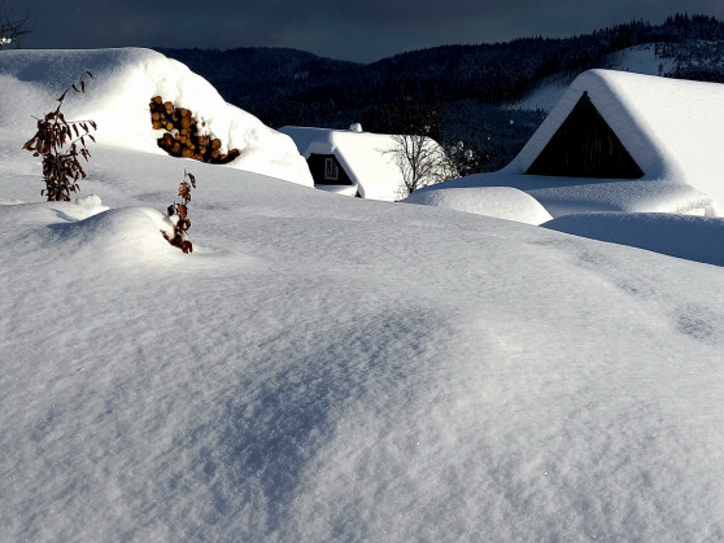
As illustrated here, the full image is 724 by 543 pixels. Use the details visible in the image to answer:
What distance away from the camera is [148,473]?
231 cm

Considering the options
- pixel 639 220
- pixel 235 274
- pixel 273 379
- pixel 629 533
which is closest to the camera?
pixel 629 533

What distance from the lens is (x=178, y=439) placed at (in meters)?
2.42

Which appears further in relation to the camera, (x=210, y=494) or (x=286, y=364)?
(x=286, y=364)

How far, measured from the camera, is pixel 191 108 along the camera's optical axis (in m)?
8.62

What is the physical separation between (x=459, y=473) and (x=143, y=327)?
1.39m

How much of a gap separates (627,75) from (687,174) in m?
2.87

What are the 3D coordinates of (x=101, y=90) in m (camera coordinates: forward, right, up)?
(8.03, -2.64, 1.87)

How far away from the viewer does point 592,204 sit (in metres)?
12.1

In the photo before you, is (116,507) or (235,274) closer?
(116,507)

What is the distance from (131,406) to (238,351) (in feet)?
1.35

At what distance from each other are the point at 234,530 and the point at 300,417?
0.43 meters

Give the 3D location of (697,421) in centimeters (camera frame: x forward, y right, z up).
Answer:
(244, 112, -50)

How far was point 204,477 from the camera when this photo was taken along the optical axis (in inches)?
89.7

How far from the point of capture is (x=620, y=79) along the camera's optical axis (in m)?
15.4

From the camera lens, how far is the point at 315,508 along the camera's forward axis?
6.95 ft

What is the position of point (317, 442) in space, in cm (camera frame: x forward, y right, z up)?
(231, -13, -52)

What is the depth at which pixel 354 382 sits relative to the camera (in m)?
2.55

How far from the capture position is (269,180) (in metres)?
7.14

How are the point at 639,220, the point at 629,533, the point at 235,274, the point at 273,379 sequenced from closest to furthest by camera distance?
the point at 629,533 → the point at 273,379 → the point at 235,274 → the point at 639,220

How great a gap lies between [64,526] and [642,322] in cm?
255

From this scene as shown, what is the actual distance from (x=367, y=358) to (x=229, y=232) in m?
2.07

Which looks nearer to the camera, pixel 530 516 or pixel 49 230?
pixel 530 516
